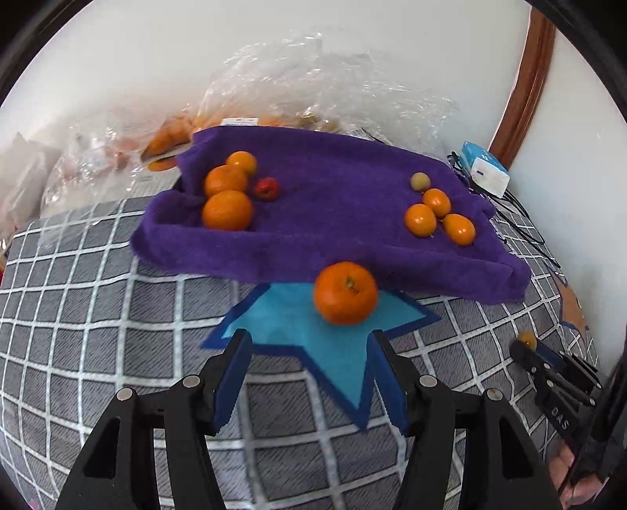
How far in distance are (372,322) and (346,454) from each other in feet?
0.30

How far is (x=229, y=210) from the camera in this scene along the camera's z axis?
0.17m

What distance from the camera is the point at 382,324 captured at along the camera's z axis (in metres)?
0.16

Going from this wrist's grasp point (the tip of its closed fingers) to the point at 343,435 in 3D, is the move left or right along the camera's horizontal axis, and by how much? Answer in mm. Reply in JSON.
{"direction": "right", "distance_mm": 19}

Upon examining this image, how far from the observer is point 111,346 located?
0.376ft

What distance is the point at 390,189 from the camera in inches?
10.40

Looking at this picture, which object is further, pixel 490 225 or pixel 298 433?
pixel 490 225

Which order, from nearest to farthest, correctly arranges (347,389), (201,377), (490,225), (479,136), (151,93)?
(201,377), (347,389), (490,225), (151,93), (479,136)

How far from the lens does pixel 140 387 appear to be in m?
0.11

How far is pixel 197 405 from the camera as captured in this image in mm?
64

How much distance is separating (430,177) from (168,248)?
1.058ft

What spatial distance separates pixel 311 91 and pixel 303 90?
0.01m

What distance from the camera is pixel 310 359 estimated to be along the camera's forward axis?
0.14 m

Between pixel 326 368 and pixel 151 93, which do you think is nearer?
pixel 326 368

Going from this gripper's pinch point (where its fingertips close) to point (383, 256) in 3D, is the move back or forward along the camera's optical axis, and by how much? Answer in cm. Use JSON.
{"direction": "forward", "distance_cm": 2.7}

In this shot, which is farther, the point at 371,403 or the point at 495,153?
the point at 495,153

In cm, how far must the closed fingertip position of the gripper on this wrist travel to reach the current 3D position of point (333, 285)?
3.2

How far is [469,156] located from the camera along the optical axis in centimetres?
37.6

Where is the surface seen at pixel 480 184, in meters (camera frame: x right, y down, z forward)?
(0.334, -0.171, 0.363)

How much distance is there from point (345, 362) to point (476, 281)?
13.7 cm

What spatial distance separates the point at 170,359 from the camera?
0.12m

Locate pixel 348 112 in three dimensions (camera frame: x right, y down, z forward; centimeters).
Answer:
(6.1, -24.9, 31.3)

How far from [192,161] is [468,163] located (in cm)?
48.7

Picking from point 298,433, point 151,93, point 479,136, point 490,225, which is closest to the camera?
point 298,433

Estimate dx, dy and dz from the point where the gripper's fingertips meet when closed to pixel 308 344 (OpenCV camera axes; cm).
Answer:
(0.0, 1.1, 1.7)

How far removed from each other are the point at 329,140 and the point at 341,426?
30.2cm

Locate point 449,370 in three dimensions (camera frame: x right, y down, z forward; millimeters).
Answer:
(103, 72, 145)
